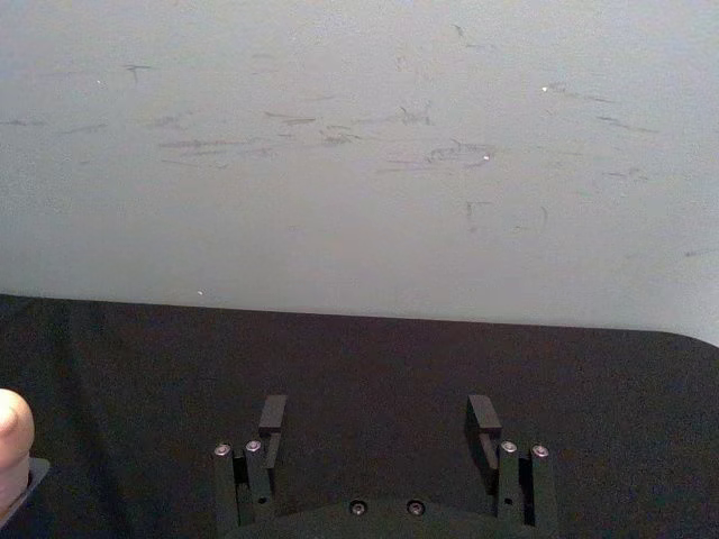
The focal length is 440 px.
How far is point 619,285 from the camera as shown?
39.1 centimetres

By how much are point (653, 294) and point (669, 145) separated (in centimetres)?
13.4

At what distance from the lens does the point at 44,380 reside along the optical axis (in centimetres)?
34.2

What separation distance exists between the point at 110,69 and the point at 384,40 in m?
0.217

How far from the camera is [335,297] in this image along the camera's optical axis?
0.425 m

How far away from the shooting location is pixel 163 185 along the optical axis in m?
0.390

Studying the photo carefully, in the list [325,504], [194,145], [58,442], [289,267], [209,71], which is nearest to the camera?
[325,504]

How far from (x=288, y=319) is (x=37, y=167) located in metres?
0.263

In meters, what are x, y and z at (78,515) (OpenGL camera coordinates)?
(-0.159, -0.140, -0.250)

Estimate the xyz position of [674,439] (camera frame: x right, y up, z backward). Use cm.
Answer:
(21.4, -11.5, -29.6)

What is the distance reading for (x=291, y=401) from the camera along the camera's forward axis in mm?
326

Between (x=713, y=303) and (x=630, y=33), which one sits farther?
(x=713, y=303)

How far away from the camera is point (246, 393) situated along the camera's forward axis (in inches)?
13.10

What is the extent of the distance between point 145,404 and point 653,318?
1.436 feet

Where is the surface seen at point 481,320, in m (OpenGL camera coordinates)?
(0.118, -0.048, -0.422)

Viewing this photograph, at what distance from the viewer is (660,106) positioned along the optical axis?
1.047 feet

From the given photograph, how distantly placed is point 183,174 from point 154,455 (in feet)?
0.742

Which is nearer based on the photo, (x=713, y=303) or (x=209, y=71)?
(x=209, y=71)

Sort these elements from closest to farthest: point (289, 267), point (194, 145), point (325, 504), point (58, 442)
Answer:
point (325, 504) → point (58, 442) → point (194, 145) → point (289, 267)

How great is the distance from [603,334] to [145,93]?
44.1 cm

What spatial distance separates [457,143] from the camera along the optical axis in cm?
34.6

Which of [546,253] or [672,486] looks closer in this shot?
[672,486]

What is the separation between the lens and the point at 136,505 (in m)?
0.256
